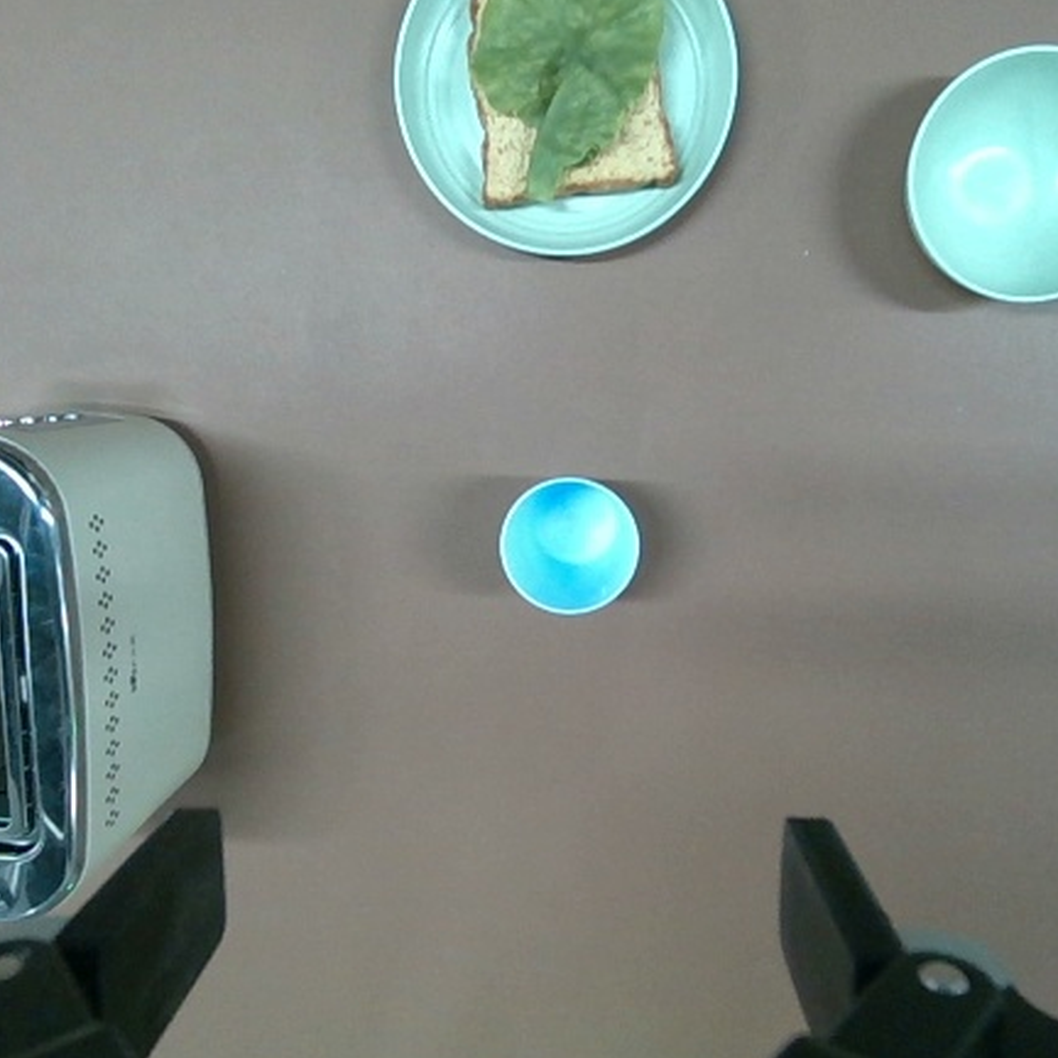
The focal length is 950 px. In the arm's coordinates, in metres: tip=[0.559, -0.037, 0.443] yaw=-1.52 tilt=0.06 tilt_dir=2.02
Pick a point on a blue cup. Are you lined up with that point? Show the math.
Blue cup: at (569, 535)
Going straight down, the gripper lands at: (585, 531)
Error right in the picture ≈ -0.010 m
Error up in the picture ≈ -0.002 m
Picture right, in the arm's axes = (cos(yaw), sin(yaw)) = (cos(-1.52), sin(-1.52)) = (0.051, -0.999)
Picture up, in the arm's axes = (-sin(yaw), cos(yaw)) = (0.999, 0.051)
Move = error right * picture right + error up * picture up = -0.010 * (0.051, -0.999) + (-0.002) * (0.999, 0.051) = (-0.003, 0.010) m
Target = tip + move = (0.559, -0.037) + (-0.003, 0.010) = (0.556, -0.027) m
Length of the move = sqrt((-0.003)^2 + 0.010^2) = 0.010 m
Lined up (within 0.02 m)? 0.010 < 0.02, so yes
